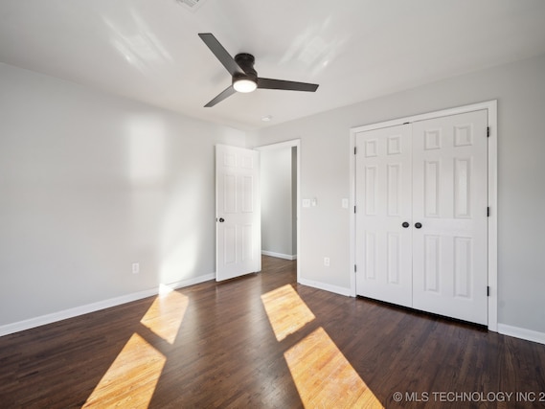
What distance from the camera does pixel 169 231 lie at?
3.66 m

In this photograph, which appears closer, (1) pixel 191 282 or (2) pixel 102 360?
(2) pixel 102 360

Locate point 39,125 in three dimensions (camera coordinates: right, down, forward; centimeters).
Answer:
(-236, -80, 256)

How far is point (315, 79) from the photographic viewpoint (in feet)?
9.11

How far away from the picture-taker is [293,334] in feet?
8.20

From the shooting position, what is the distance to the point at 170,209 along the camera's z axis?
3684mm

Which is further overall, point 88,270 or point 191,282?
point 191,282

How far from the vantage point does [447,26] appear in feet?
6.62

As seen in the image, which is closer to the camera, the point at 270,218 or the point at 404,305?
the point at 404,305

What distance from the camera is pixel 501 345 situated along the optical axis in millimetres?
2387

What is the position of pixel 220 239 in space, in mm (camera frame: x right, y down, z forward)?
(-828, 559, 4129)

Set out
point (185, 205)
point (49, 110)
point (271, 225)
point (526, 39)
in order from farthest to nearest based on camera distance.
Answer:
1. point (271, 225)
2. point (185, 205)
3. point (49, 110)
4. point (526, 39)

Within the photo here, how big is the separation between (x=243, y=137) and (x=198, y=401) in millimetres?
4009

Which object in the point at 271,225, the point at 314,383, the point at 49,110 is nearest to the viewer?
the point at 314,383

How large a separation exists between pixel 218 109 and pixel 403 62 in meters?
2.27

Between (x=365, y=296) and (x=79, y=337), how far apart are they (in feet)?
10.4

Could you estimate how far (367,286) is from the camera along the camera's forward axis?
3425mm

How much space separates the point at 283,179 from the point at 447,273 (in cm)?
371

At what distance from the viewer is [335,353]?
7.24 feet

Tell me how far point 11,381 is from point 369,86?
4085mm

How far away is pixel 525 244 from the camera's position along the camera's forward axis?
8.23 ft

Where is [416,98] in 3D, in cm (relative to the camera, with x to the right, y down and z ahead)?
(162, -120, 306)

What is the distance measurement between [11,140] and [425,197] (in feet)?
14.0
